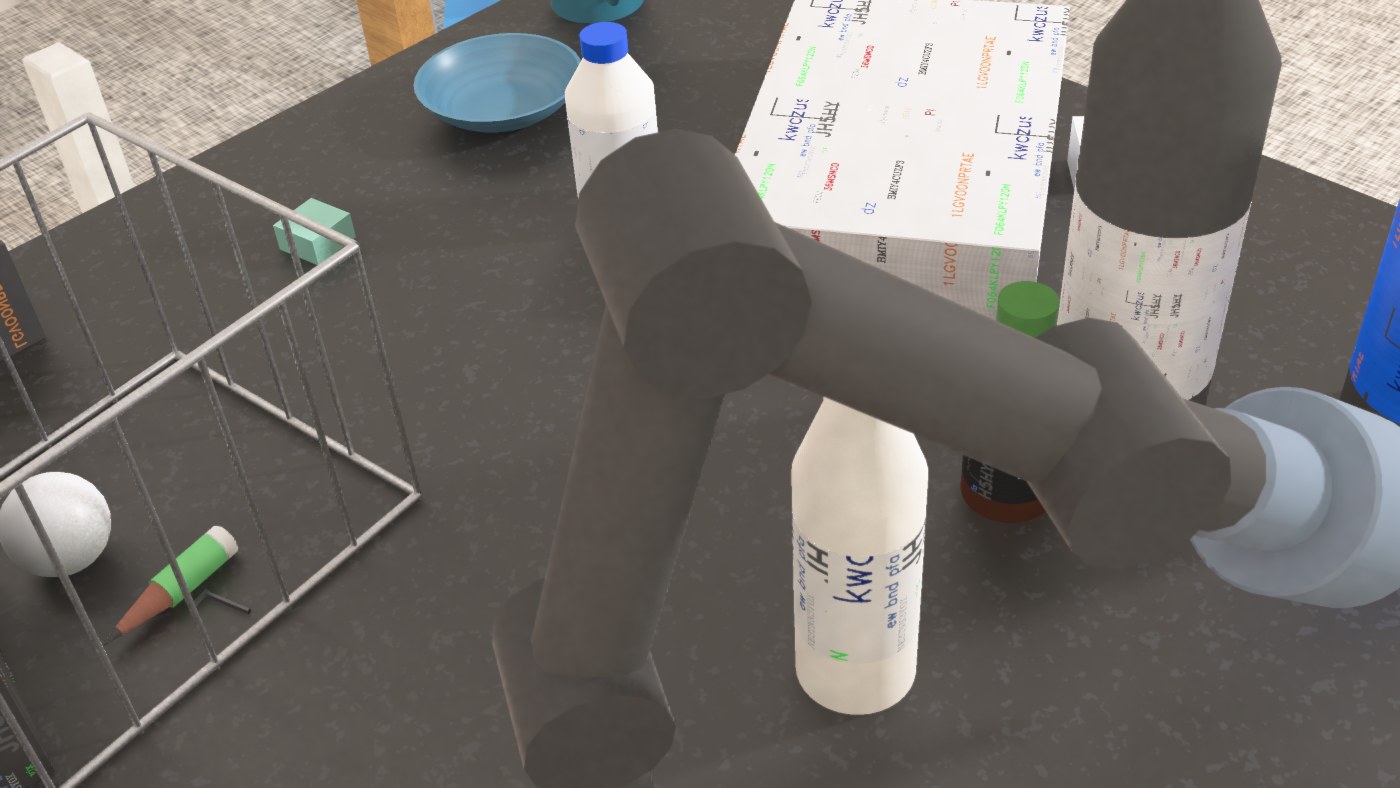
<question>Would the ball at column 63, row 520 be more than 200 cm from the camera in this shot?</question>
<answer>No</answer>
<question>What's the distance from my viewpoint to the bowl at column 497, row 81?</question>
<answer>It's about 120.9 cm away.</answer>
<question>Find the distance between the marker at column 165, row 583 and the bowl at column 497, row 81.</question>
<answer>Roughly 53.2 cm.</answer>
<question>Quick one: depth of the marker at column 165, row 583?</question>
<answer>82.2 cm, roughly.</answer>
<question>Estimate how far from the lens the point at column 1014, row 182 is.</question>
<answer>About 97.7 cm from the camera.</answer>
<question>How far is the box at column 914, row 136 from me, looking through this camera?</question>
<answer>102.1 cm or so.</answer>
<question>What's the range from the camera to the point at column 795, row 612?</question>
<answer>Estimated at 74.5 cm.</answer>
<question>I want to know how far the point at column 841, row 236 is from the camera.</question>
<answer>95.1 cm from the camera.</answer>
